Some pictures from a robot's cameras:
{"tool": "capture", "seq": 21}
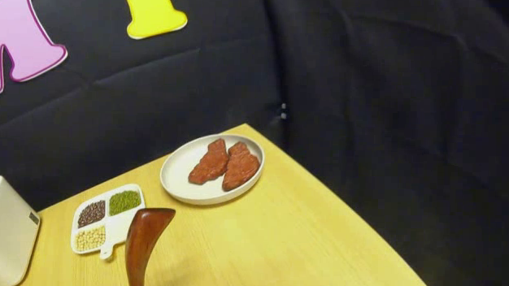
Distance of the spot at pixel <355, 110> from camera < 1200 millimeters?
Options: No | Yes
Yes

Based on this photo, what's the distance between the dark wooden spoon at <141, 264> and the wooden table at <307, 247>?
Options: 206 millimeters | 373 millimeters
206 millimeters

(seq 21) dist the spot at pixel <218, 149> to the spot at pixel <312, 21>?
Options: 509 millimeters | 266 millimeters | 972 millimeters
509 millimeters

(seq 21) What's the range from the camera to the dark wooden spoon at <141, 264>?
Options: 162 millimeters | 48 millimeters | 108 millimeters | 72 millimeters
162 millimeters

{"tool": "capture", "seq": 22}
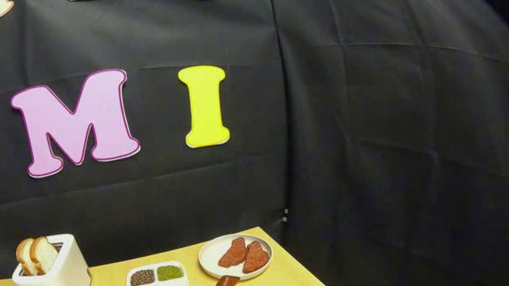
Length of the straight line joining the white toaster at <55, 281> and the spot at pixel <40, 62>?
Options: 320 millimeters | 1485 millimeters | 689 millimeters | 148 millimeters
689 millimeters

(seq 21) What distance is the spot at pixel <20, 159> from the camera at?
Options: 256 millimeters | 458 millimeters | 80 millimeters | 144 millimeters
458 millimeters

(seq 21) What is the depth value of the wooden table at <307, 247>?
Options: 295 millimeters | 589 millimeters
295 millimeters

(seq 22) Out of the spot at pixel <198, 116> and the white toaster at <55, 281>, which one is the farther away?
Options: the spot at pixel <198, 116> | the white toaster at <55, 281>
the spot at pixel <198, 116>

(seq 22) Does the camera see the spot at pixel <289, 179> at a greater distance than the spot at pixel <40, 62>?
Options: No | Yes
Yes

